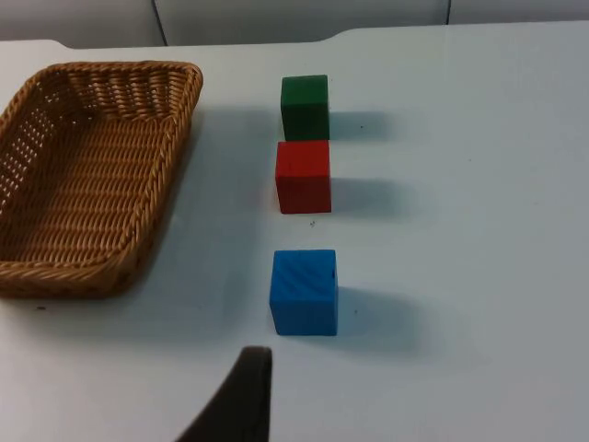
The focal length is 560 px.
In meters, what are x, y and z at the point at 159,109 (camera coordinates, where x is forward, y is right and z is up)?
(0.651, -0.154, 0.148)

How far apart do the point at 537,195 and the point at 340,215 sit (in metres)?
0.184

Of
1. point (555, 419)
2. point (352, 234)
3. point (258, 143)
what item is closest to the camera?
point (555, 419)

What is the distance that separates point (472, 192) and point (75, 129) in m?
0.447

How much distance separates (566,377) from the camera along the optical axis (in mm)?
411

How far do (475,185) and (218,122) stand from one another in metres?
0.297

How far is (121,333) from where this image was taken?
1.546 ft

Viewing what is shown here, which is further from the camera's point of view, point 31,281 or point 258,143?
point 258,143

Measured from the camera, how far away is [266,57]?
0.736 m

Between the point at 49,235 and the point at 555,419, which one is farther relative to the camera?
the point at 49,235

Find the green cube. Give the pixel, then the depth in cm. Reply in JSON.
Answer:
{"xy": [304, 108], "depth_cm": 56.6}

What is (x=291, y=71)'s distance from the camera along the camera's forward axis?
2.330ft

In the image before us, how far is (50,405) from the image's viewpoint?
434 millimetres

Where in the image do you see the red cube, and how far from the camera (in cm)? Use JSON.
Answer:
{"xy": [304, 176], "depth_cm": 50.2}

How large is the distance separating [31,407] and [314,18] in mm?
621

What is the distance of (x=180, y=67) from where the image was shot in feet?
2.028

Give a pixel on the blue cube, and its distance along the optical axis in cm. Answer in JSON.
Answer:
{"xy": [304, 291], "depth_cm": 41.8}

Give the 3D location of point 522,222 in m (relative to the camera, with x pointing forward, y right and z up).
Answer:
(0.512, 0.207, 0.013)

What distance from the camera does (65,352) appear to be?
464mm

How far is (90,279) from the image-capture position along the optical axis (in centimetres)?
45.3

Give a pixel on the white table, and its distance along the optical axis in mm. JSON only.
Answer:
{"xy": [479, 231], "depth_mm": 510}
